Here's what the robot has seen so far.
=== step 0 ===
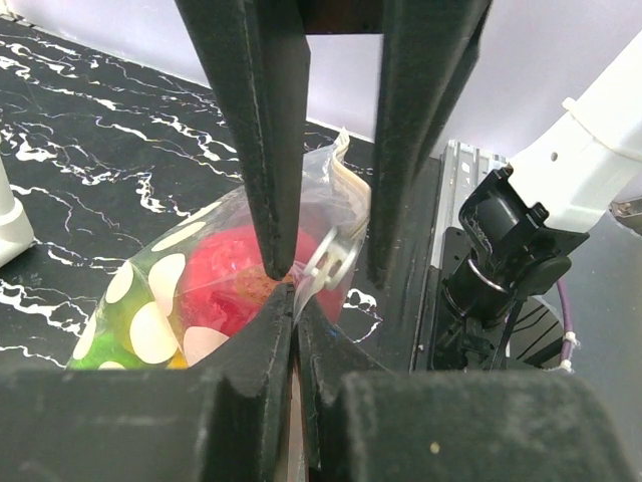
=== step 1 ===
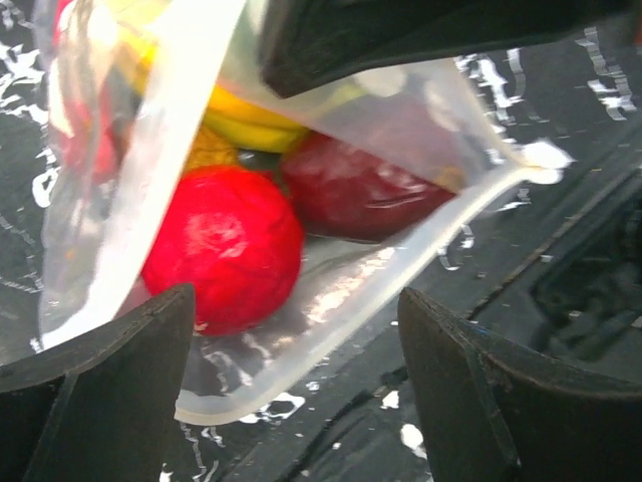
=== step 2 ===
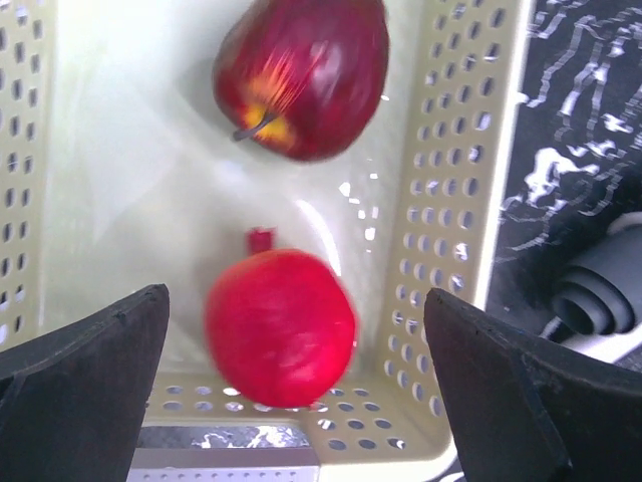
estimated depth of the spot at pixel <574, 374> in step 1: 78 mm
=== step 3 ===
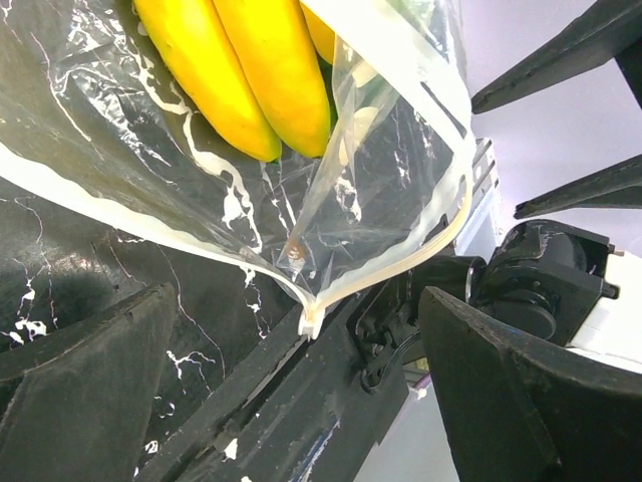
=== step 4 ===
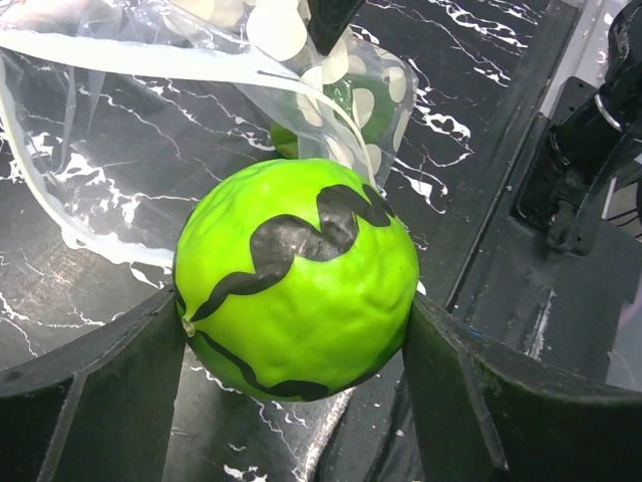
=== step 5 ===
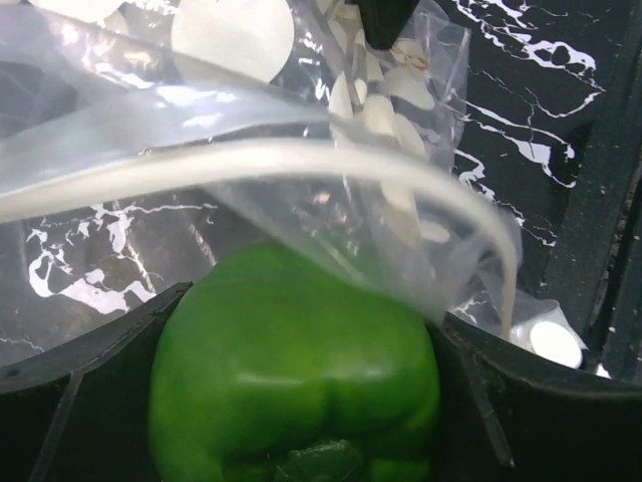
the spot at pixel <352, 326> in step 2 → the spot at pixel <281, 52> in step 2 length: 118 mm
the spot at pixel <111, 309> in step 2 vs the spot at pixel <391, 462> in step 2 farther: The spot at pixel <391, 462> in step 2
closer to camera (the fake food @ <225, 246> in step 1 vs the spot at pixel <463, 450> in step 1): The spot at pixel <463, 450> in step 1
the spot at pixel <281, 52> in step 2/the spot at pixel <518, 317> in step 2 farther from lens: The spot at pixel <518, 317> in step 2
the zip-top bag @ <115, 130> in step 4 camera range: 314 mm
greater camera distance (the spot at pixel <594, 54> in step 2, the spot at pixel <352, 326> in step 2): The spot at pixel <594, 54> in step 2
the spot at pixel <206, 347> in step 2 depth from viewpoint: 239 mm
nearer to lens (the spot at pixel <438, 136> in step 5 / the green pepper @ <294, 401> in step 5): The green pepper @ <294, 401> in step 5
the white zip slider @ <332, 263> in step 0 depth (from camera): 142 mm
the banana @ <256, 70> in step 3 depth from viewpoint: 189 mm
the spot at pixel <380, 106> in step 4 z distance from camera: 271 mm
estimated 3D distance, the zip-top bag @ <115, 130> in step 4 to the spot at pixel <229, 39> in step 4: 153 mm
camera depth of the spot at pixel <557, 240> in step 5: 225 mm
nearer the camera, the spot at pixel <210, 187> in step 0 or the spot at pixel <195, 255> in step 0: The spot at pixel <195, 255> in step 0
